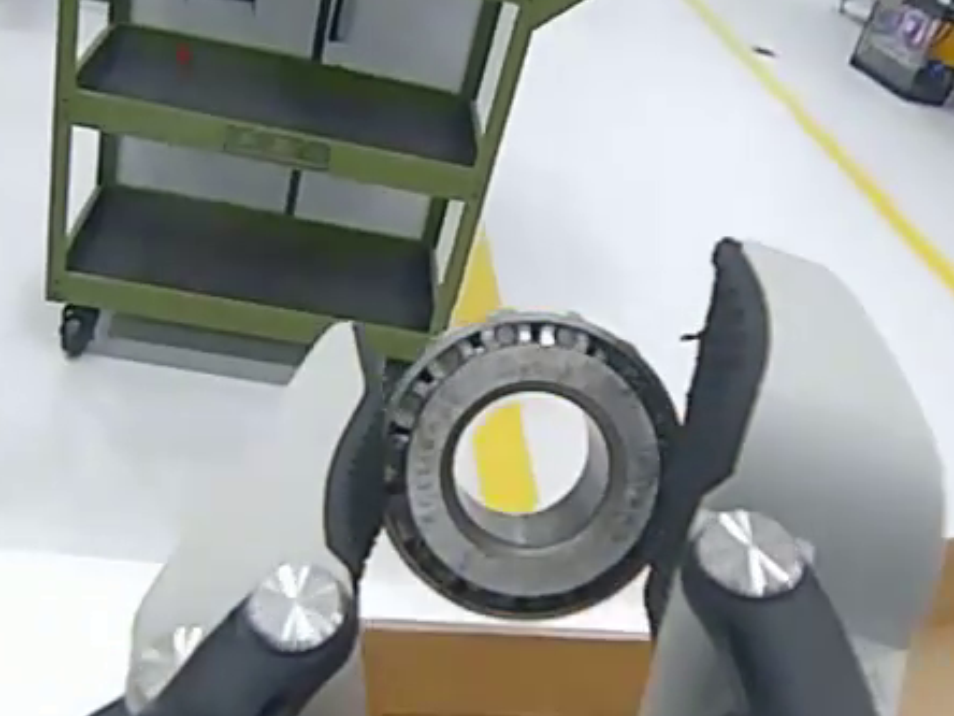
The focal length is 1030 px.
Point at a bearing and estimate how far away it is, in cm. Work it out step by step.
Position in the image: (529, 570)
Edge pixels: (487, 616), (558, 319)
Size in pixels = √((558 − 487)² + (616 − 319)²) = 305 px
Actual size ≈ 3.5 cm
Depth = focal length × actual size / size in pixels = 1030 × 3.5 / 305 = 11.8 cm
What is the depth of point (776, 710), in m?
0.076
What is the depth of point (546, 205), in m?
2.494
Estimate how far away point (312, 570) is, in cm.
8.8
